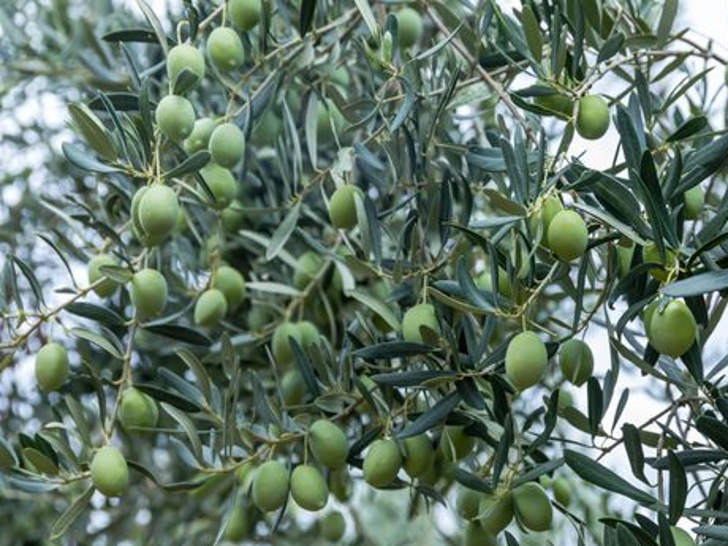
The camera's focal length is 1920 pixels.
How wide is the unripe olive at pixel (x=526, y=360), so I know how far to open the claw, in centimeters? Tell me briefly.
Around 1.6 centimeters across.
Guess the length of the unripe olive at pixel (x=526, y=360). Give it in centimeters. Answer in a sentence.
My estimate is 2.4 centimeters.
